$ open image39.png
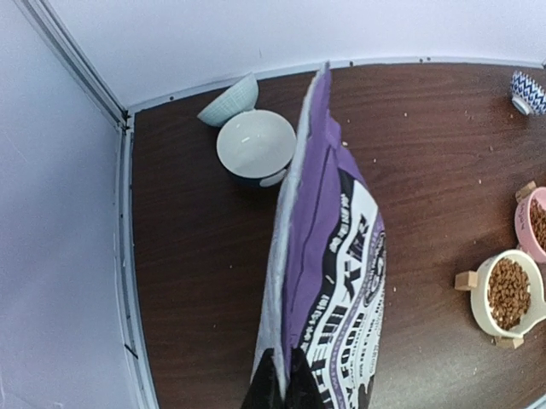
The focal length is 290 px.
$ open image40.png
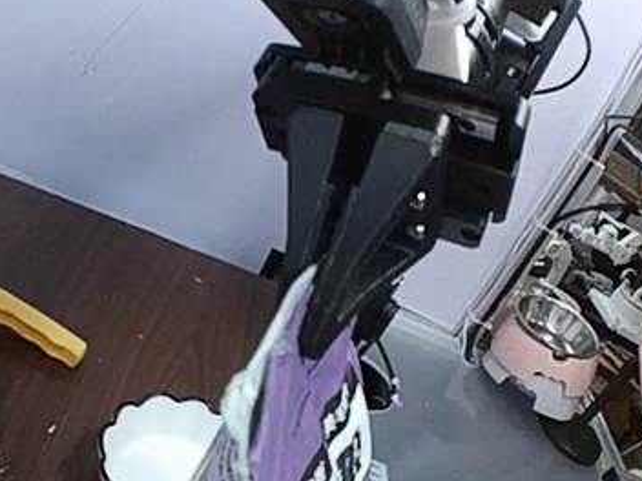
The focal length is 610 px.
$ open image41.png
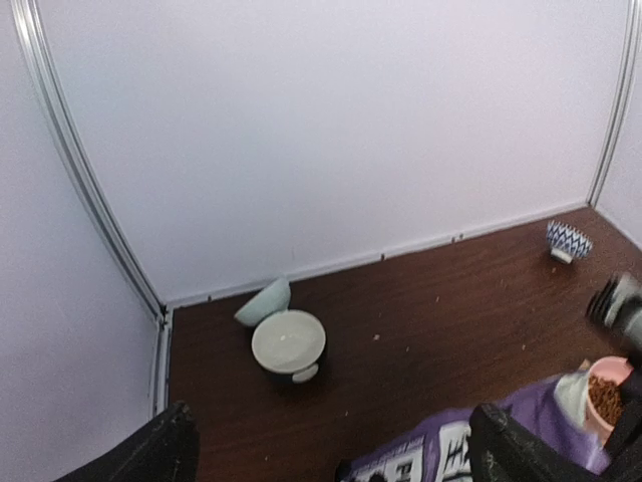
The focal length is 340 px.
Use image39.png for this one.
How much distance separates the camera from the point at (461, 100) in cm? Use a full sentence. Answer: The point at (461, 100) has a depth from the camera of 47.5 centimetres.
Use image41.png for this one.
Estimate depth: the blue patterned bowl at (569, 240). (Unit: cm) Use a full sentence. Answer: The depth of the blue patterned bowl at (569, 240) is 55.9 centimetres.
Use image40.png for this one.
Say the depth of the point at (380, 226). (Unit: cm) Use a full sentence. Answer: From where the picture was taken, the point at (380, 226) is about 19.5 centimetres away.
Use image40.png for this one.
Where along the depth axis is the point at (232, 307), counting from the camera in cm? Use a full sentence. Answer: The photo places the point at (232, 307) at a depth of 70.5 centimetres.
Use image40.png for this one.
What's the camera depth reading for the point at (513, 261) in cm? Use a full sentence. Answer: Seen from the camera, the point at (513, 261) lies at a depth of 83.6 centimetres.
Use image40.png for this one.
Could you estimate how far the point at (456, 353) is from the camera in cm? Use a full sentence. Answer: The point at (456, 353) has a depth from the camera of 86.5 centimetres.
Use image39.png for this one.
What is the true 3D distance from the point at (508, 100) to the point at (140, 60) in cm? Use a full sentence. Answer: The direct distance between the point at (508, 100) and the point at (140, 60) works out to 77.1 centimetres.
